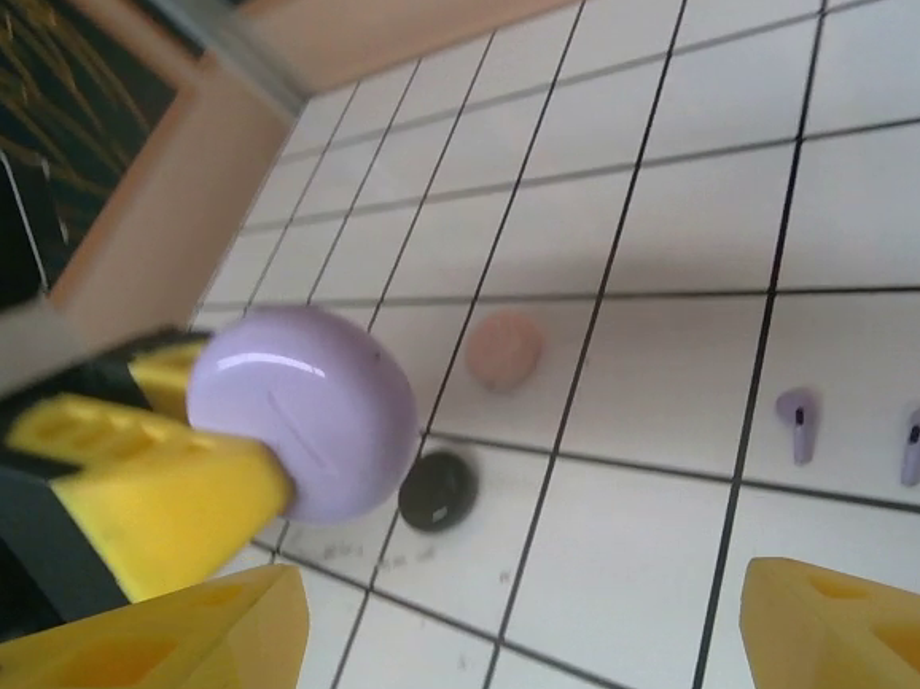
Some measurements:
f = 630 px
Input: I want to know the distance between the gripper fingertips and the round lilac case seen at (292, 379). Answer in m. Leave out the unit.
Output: 0.060
